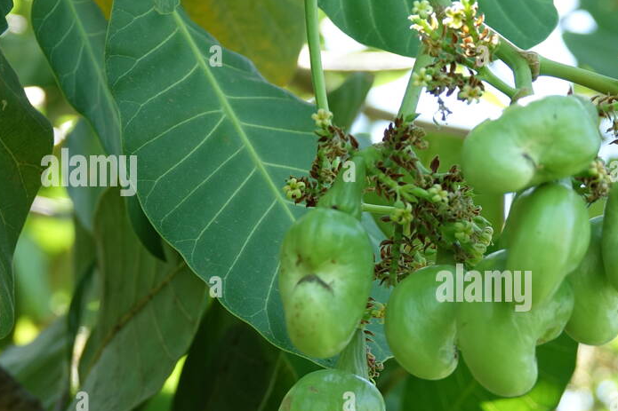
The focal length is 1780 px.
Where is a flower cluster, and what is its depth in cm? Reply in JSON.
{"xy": [422, 207], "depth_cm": 42.2}
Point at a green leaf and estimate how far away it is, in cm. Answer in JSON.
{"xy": [207, 152], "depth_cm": 47.5}
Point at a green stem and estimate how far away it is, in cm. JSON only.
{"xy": [314, 23], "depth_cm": 44.9}
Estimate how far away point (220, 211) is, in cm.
46.6
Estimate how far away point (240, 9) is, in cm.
59.0
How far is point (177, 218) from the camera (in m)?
0.46
